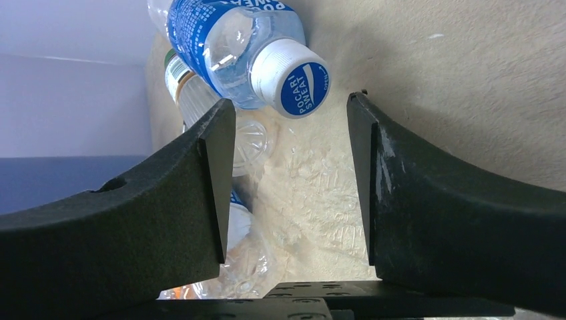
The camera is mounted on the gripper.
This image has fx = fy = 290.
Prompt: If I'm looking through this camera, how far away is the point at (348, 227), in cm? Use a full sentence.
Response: In camera coordinates, the point at (348, 227) has a depth of 15.3 centimeters.

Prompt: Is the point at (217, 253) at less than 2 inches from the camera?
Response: no

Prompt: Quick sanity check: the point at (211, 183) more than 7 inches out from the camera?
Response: no

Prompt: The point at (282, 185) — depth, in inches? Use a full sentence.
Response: From the lens, the point at (282, 185) is about 8.6 inches away.

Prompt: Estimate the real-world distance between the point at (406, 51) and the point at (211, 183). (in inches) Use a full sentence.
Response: The point at (406, 51) and the point at (211, 183) are 4.6 inches apart.

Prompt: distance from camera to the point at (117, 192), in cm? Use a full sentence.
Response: From the lens, the point at (117, 192) is about 6.7 centimeters away.

